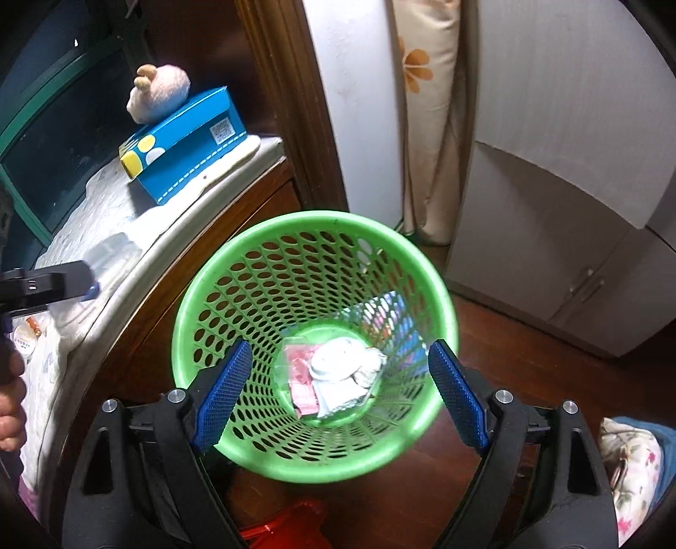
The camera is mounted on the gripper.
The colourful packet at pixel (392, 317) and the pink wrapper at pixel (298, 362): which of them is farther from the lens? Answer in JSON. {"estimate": "pink wrapper"}
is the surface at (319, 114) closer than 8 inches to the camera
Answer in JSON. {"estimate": false}
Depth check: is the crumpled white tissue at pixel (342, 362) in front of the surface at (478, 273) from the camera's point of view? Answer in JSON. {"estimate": true}
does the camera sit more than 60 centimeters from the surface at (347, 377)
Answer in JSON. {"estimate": false}
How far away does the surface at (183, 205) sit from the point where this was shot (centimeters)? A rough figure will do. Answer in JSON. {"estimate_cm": 25}
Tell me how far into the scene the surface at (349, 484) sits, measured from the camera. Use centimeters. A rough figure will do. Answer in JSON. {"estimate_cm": 51}
